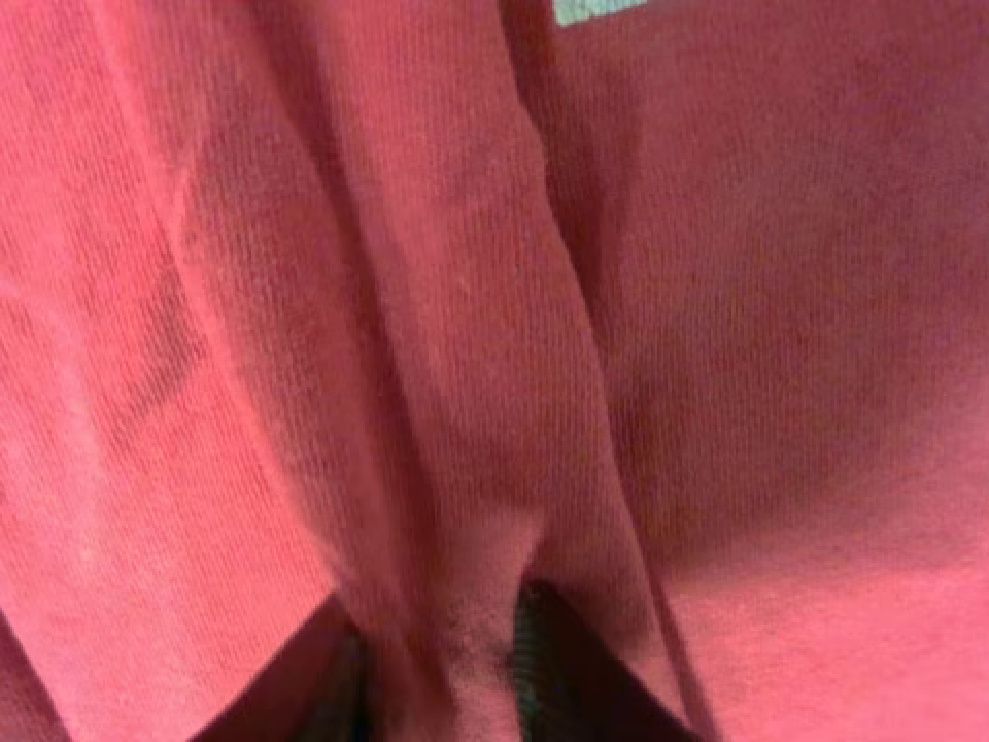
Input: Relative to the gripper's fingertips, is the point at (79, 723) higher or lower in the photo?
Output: The point at (79, 723) is lower in the photo.
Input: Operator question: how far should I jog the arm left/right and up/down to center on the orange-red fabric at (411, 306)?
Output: Adjust 4 mm left and 45 mm up.
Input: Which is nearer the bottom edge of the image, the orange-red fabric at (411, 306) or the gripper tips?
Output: The gripper tips are closer to the bottom edge than the orange-red fabric at (411, 306).
